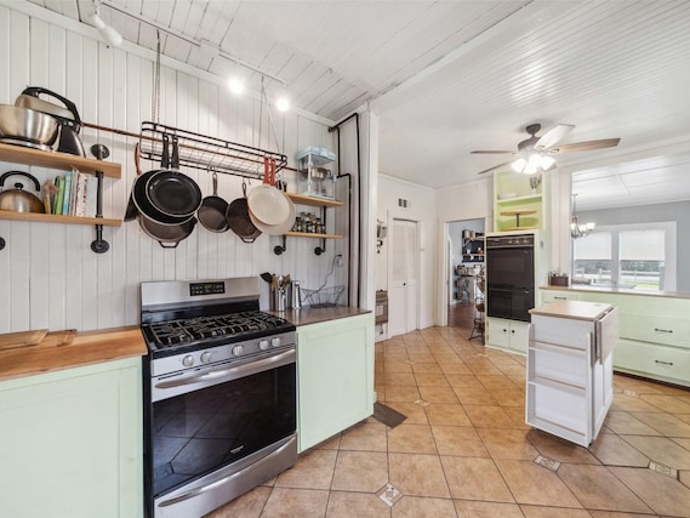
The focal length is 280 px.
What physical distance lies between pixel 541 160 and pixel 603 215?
5772 millimetres

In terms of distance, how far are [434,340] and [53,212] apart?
15.1 feet

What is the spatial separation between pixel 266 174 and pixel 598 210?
8268mm

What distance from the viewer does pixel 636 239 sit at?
245 inches

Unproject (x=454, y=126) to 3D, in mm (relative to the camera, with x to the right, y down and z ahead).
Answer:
(1169, -1416, 2980)

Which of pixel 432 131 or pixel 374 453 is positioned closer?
pixel 374 453

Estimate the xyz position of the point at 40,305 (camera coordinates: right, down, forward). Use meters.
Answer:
(-1.69, 0.26, 1.55)

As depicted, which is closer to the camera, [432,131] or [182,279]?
[182,279]

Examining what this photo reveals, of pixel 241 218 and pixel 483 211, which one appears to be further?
pixel 483 211

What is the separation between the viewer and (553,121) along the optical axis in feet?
9.39

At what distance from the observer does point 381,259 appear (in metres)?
4.48

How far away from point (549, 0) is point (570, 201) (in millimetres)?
3354

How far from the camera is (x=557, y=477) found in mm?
1698

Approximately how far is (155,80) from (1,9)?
0.68 meters

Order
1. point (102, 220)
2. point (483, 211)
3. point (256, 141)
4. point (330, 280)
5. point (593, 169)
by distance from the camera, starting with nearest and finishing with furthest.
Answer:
point (102, 220) → point (256, 141) → point (330, 280) → point (593, 169) → point (483, 211)

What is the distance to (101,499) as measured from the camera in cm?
123

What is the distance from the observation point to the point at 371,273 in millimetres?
2501

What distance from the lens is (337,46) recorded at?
1.84m

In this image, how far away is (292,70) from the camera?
82.0 inches

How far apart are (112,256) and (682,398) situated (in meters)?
4.93

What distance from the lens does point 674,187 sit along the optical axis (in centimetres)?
495

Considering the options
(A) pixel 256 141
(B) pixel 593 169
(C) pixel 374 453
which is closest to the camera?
(C) pixel 374 453

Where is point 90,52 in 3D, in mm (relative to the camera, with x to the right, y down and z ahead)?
(-1550, -1254, 1697)
